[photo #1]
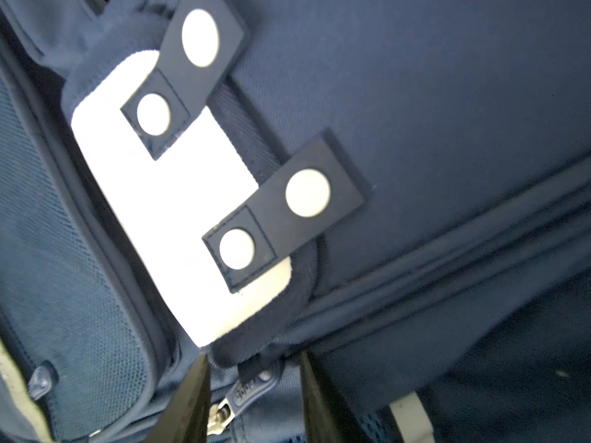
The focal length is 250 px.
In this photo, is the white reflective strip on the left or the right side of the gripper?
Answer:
right
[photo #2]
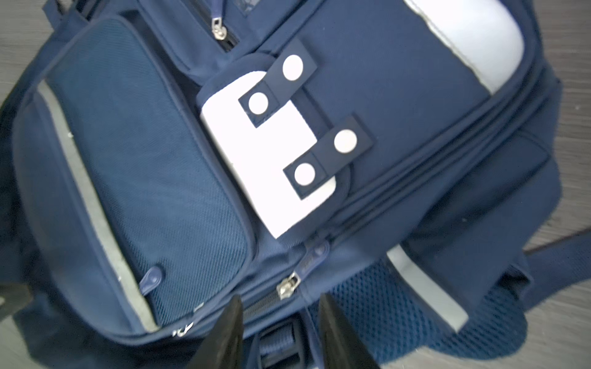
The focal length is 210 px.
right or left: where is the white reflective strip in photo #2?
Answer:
right
